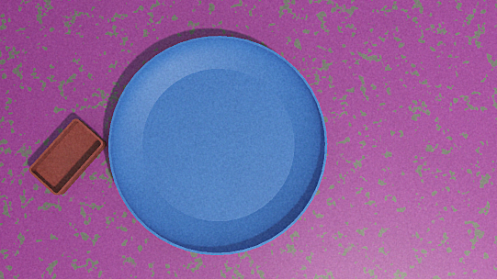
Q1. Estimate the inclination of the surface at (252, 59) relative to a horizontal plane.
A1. 30 deg

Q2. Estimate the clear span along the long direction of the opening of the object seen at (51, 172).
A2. 63 mm

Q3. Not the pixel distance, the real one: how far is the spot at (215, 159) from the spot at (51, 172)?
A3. 161 mm

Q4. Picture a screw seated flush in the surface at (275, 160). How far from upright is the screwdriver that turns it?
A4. 0 deg

